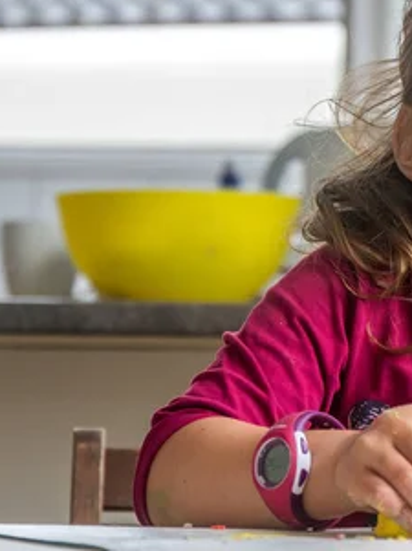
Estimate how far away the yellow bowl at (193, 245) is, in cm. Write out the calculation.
Edge pixels: (65, 245), (289, 245)
Physical span ≈ 17.6 cm
Span in pixels = 289 - 65 = 224 px
Focal length ≈ 2430 px
Distance = focal length * physical span / span in pixels = 2430 * 17.6 / 224 = 190.9 cm
